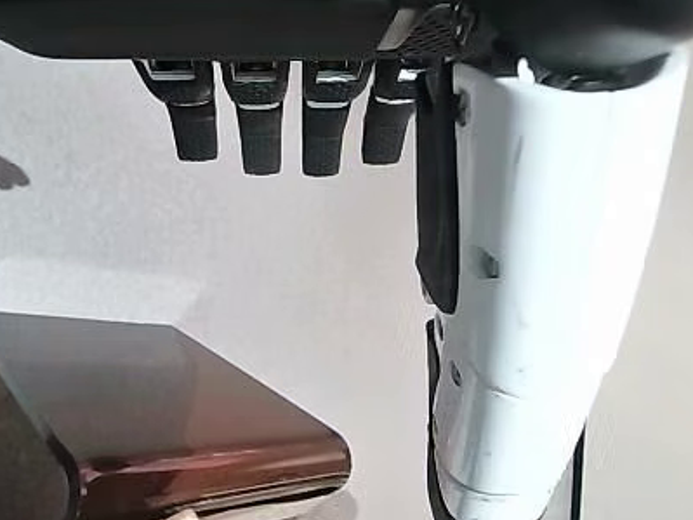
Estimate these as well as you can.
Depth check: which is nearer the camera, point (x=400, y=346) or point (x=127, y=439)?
point (x=127, y=439)
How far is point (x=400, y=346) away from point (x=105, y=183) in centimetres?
69.8 cm
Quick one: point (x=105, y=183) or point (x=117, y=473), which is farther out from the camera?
point (x=105, y=183)
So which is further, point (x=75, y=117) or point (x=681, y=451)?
point (x=681, y=451)
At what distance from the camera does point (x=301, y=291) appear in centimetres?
97.7 cm
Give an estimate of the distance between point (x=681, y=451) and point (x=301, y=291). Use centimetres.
114.8 cm
